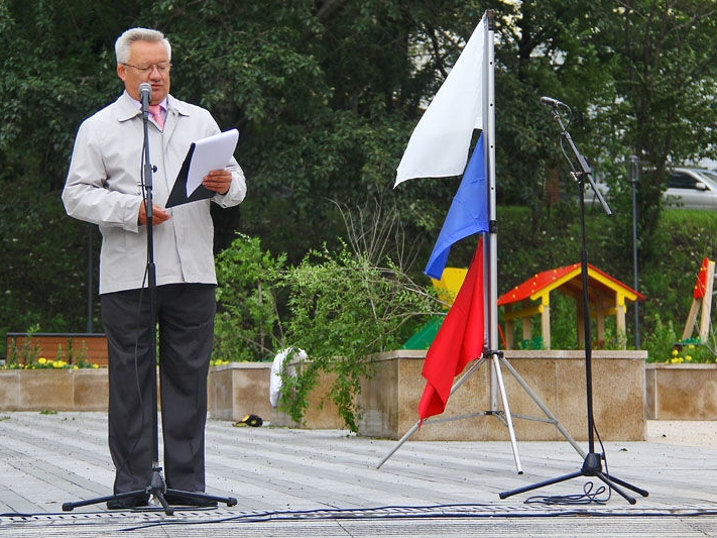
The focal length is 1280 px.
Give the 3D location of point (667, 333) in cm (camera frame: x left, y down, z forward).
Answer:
(-454, 95, 1890)

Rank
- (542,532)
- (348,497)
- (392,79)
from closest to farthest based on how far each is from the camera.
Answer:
(542,532), (348,497), (392,79)

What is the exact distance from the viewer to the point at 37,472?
7.51 meters

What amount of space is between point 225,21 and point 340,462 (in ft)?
46.9

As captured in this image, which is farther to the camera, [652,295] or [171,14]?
[652,295]

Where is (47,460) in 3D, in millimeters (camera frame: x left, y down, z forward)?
(2074, 1279, 8552)

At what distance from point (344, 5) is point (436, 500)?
1883cm

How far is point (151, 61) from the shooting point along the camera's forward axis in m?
5.58

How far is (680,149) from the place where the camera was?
28005mm

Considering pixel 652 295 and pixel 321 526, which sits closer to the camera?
pixel 321 526

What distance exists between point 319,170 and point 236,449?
11924 mm

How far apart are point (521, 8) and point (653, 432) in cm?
1323

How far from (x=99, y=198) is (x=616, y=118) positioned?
75.1 ft

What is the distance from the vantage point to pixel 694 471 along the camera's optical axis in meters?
7.91

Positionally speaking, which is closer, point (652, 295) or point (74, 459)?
point (74, 459)

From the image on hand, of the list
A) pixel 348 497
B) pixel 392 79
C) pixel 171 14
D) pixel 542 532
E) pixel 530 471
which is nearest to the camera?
pixel 542 532

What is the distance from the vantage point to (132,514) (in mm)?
5175

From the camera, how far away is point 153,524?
15.8 feet

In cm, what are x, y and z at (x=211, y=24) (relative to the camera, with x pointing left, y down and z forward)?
(248, -411, 2158)

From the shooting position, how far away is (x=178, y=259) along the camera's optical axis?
5594mm

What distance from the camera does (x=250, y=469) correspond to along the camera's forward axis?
778cm

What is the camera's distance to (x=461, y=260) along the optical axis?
2923cm

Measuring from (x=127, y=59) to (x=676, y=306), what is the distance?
24.9 m
